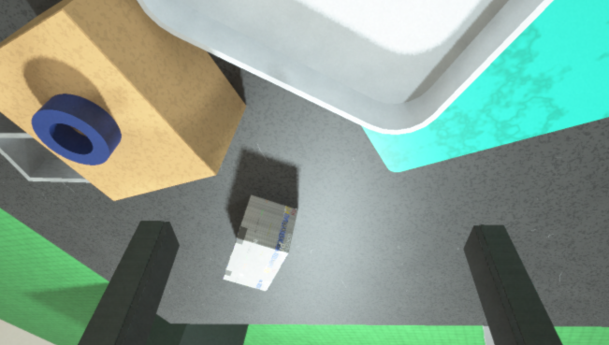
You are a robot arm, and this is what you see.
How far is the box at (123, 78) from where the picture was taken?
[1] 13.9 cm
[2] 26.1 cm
[2] 26.1 cm
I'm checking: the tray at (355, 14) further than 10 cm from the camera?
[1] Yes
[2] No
[1] Yes
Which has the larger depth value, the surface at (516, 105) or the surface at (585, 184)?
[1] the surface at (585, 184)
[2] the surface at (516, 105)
[1] the surface at (585, 184)
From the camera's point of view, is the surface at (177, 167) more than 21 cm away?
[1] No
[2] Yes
[2] Yes
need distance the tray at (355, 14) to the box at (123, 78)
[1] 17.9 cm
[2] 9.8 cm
[1] 17.9 cm
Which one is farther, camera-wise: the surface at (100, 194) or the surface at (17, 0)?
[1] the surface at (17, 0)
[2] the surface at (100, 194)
[2] the surface at (100, 194)
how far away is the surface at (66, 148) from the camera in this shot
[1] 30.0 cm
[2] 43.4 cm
[1] 30.0 cm
